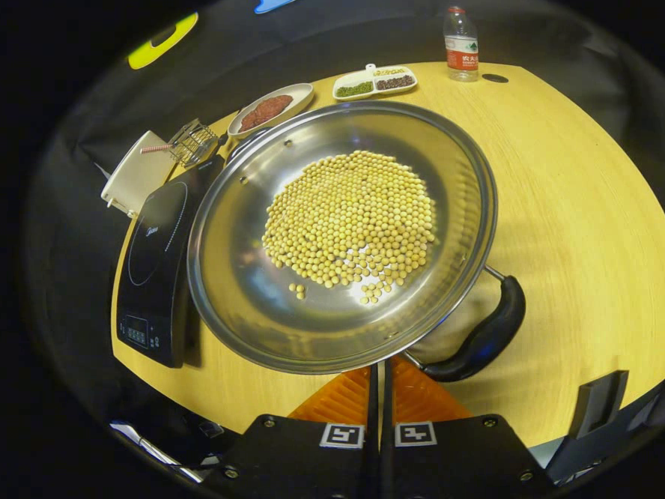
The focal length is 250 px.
Question: How far off is the spot at pixel (x=571, y=228) from whoever took this picture?
a) 14.6 cm
b) 26.6 cm
c) 4.4 cm
d) 8.0 cm
Answer: a

Question: How far is the spot at pixel (x=269, y=194) away from the spot at pixel (x=532, y=306)?
a) 49.0 cm
b) 28.1 cm
Answer: b

Question: Next, the distance between the spot at pixel (x=222, y=345) and the spot at pixel (x=571, y=228).
a) 40.8 cm
b) 25.4 cm
c) 15.8 cm
d) 65.5 cm
Answer: a

Question: For this image, determine the depth of the spot at pixel (x=326, y=416).
a) 8.2 cm
b) 2.7 cm
c) 4.7 cm
d) 1.5 cm
Answer: a

Question: Estimate the true distance between the spot at pixel (x=326, y=416) and the spot at pixel (x=437, y=413).
a) 7.5 cm
b) 3.2 cm
c) 4.9 cm
d) 2.1 cm
Answer: c

Question: Looking at this photo, what's the depth of the spot at pixel (x=222, y=345)?
a) 70.7 cm
b) 24.6 cm
c) 41.7 cm
d) 120.0 cm
Answer: b

Question: whats closer to the camera the spot at pixel (x=437, y=413) or the spot at pixel (x=269, y=194)
a) the spot at pixel (x=437, y=413)
b) the spot at pixel (x=269, y=194)
Answer: a

